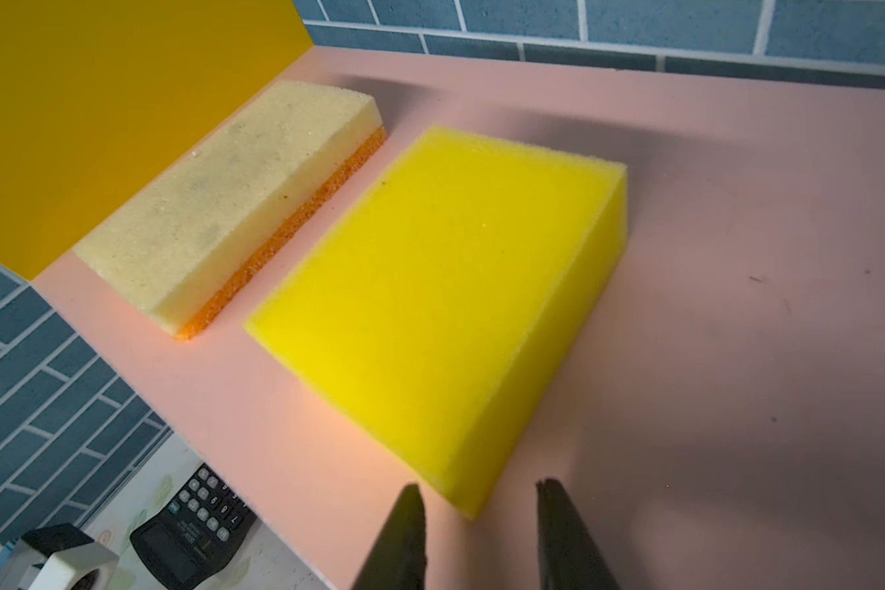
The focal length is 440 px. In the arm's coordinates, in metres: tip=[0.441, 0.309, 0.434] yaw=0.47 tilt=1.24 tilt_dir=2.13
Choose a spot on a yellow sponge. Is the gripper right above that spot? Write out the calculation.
Yellow sponge: at (441, 274)
Going straight down, the gripper lands at: (469, 503)
Error right in the image: about -0.003 m
Error up in the image: about 0.044 m
Image right, in the arm's axes = (cos(yaw), sin(yaw)) = (cos(0.47), sin(0.47)) = (0.892, 0.453)
Image up, in the arm's axes = (-sin(yaw), cos(yaw)) = (-0.453, 0.892)
Move = error right * image right + error up * image up = -0.003 * (0.892, 0.453) + 0.044 * (-0.453, 0.892) = (-0.023, 0.038) m
Target = tip + move = (0.441, 0.309) + (-0.023, 0.038) = (0.418, 0.347) m
Distance to move = sqrt((-0.023)^2 + 0.038^2) = 0.044 m
Lined up (within 0.02 m)? 0.044 >= 0.02, so no
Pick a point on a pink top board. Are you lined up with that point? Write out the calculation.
Pink top board: at (822, 315)
Going straight down, the gripper lands at: (469, 503)
Error right in the image: about 0.089 m
Error up in the image: about 0.037 m
Image right, in the arm's axes = (cos(yaw), sin(yaw)) = (cos(0.47), sin(0.47)) = (0.892, 0.453)
Image up, in the arm's axes = (-sin(yaw), cos(yaw)) = (-0.453, 0.892)
Move = error right * image right + error up * image up = 0.089 * (0.892, 0.453) + 0.037 * (-0.453, 0.892) = (0.063, 0.073) m
Target = tip + move = (0.441, 0.309) + (0.063, 0.073) = (0.504, 0.382) m
Distance to move = sqrt(0.063^2 + 0.073^2) = 0.096 m
Lined up (within 0.02 m)? 0.096 >= 0.02, so no
